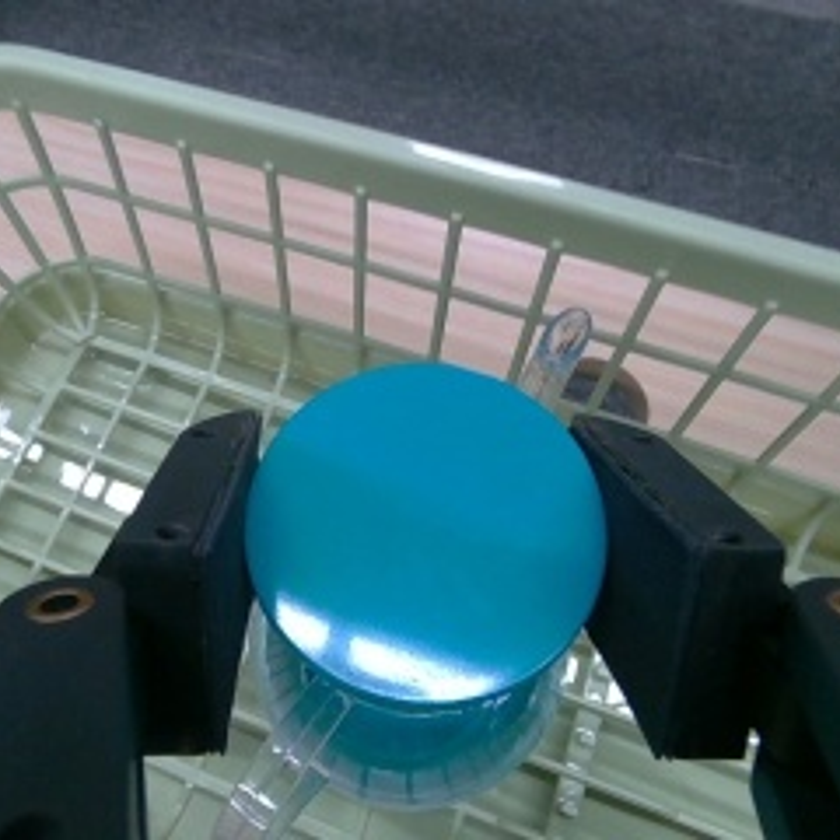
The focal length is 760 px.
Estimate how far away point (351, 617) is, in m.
0.076
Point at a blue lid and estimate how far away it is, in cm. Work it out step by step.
Pixel: (428, 519)
Edges: (250, 533), (603, 533)
Span in the image = 603 - 250 = 353 px
Physical span ≈ 3.8 cm
Distance = focal length × physical span / span in the image = 760 × 3.8 / 353 = 8.2 cm
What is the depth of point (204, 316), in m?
0.317
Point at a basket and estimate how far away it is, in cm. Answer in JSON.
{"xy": [40, 285], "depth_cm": 31.9}
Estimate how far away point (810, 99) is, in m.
1.193
